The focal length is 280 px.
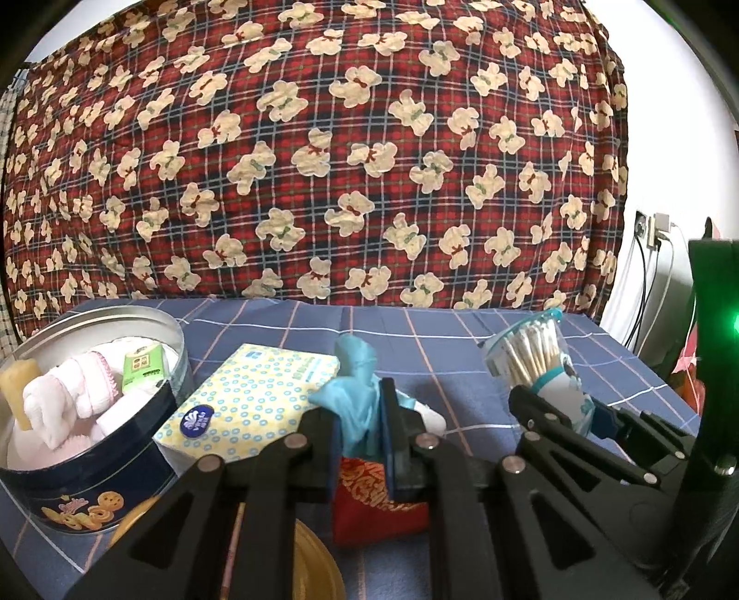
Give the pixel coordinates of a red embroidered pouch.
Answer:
(374, 497)

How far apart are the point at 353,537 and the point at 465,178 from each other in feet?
1.598

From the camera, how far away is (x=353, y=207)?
410 millimetres

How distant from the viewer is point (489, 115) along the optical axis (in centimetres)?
35.3

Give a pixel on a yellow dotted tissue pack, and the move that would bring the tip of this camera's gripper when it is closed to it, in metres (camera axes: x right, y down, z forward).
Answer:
(249, 406), offset (-0.070, 0.022, 0.032)

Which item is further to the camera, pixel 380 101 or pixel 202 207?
pixel 202 207

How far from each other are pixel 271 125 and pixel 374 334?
0.343 m

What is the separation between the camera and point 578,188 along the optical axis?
1.342 ft

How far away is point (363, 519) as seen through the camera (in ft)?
0.395

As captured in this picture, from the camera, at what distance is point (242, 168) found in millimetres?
355

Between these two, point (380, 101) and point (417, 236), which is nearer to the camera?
point (380, 101)

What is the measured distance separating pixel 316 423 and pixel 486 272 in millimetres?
475

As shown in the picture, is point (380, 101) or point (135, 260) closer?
point (380, 101)

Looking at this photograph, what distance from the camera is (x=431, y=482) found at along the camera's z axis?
0.063 meters

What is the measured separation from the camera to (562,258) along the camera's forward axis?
0.462 metres

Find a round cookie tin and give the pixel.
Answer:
(92,479)

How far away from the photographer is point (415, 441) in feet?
0.249

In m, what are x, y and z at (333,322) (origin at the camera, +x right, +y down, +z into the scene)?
(-0.041, 0.010, 0.410)

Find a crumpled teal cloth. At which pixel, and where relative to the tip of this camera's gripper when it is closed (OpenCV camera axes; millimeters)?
[355, 387], offset (-2, -8, -28)

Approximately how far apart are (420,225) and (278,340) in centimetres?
28.7

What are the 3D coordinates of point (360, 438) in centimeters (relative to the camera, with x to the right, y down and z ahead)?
(0.0, 4.4, 9.5)
